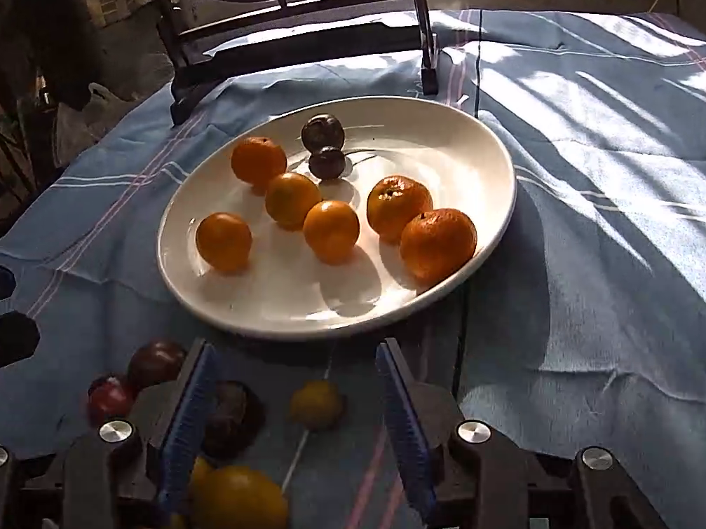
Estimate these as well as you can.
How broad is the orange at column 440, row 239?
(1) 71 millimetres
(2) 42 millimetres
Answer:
2
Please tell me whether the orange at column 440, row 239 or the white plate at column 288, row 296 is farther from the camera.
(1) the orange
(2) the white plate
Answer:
2
